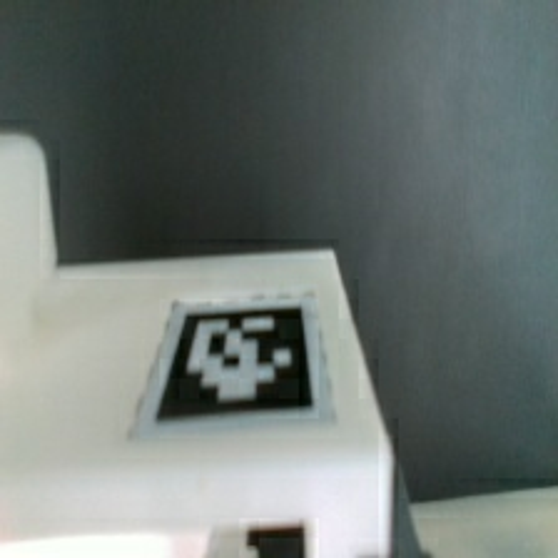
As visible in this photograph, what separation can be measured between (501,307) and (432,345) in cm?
3.0

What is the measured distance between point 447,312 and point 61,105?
0.466ft

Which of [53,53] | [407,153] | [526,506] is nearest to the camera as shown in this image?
[53,53]

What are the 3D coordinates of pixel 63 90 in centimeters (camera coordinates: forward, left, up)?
(12.5, 7.0, 3.3)

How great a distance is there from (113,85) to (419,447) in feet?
0.440

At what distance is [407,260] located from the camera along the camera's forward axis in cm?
14.8

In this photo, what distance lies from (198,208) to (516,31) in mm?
122

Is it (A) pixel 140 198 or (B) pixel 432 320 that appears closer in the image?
(A) pixel 140 198

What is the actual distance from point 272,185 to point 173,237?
36 mm

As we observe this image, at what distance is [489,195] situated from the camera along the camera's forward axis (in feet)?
0.492

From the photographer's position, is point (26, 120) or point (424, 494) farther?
point (424, 494)

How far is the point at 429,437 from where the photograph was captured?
0.157 metres

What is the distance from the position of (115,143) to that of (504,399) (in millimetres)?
157

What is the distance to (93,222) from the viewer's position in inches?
5.13

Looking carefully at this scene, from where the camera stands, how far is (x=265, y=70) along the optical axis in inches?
5.27

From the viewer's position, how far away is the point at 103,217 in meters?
0.131

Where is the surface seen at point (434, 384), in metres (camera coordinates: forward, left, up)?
(0.155, -0.059, -0.024)

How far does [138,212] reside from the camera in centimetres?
13.2

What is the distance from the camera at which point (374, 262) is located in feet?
0.479

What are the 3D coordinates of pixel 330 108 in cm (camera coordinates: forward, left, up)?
(13.8, -1.7, 3.3)

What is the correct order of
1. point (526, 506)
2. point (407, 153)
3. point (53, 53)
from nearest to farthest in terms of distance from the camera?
point (53, 53) < point (407, 153) < point (526, 506)

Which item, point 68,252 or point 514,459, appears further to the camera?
point 514,459

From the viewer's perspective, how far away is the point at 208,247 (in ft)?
0.451
